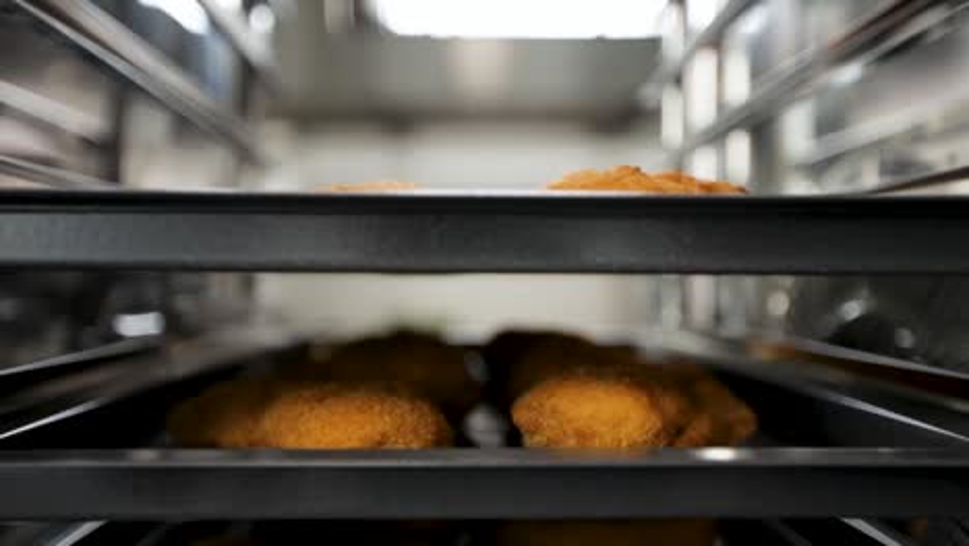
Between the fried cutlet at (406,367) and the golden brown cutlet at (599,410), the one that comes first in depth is the golden brown cutlet.
